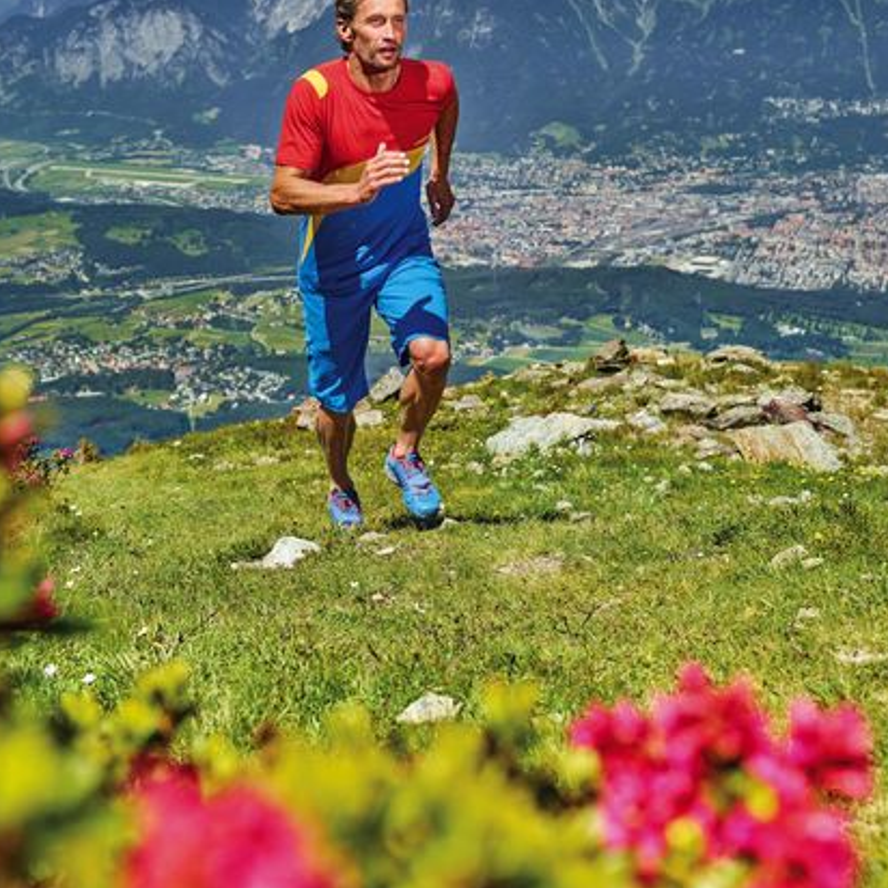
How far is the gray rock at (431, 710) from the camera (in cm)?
550.4
